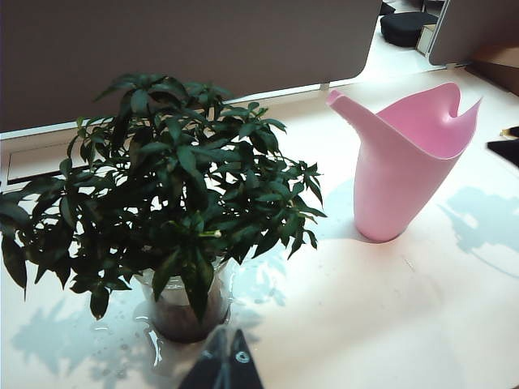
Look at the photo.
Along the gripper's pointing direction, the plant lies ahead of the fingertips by 134 mm.
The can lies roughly 398 mm from the fingertips.
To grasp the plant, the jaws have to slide left.
